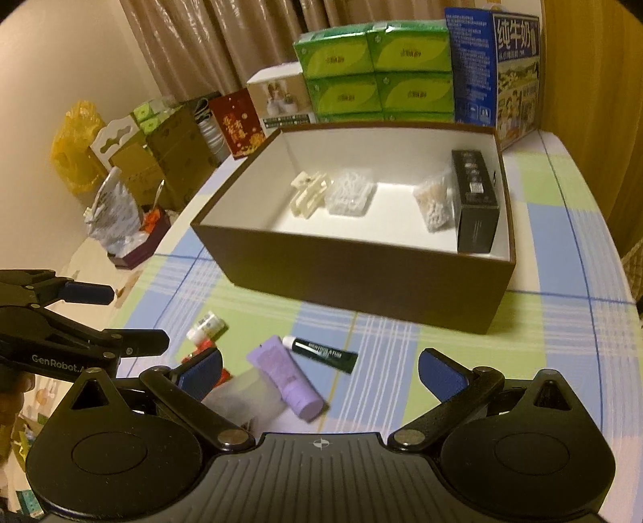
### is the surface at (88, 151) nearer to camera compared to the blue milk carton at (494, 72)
No.

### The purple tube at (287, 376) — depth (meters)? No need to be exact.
Around 0.29 m.

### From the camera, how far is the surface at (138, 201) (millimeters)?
Around 1134 mm.

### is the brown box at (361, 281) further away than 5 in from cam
Yes.

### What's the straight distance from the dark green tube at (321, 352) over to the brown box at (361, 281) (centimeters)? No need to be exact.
Around 9 cm.

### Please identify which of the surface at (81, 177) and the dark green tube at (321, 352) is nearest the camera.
The dark green tube at (321, 352).

